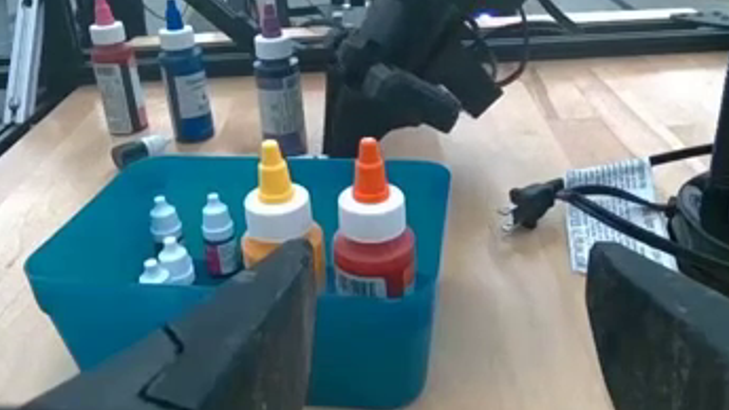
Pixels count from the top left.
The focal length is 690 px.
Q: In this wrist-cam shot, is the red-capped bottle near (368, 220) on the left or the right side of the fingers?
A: From what I can see, left.
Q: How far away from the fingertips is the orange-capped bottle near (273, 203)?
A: 6.9 in away.
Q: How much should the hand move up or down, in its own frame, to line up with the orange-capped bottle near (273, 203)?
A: The gripper should go 2.0 in down.
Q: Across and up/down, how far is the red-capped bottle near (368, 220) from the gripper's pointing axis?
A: It's 0.7 in left and 2.1 in down.
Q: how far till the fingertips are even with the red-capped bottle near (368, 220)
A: 5.9 in or so.
